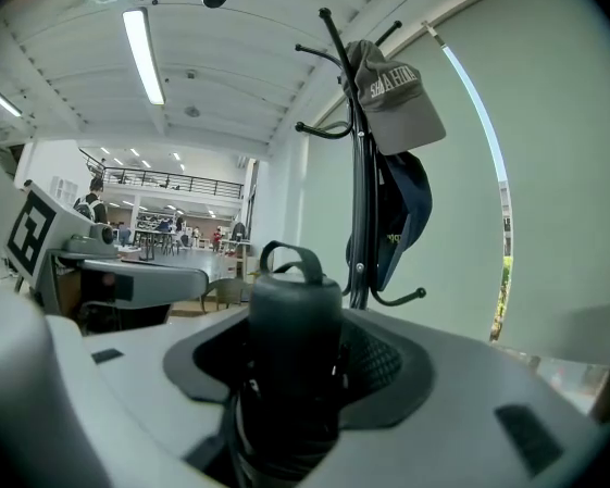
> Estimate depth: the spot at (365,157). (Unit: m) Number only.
0.26
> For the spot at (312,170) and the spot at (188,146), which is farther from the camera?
spot at (188,146)
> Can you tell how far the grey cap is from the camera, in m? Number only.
0.17
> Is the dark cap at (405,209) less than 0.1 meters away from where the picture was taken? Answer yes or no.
no
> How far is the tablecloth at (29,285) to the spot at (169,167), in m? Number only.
not in this picture
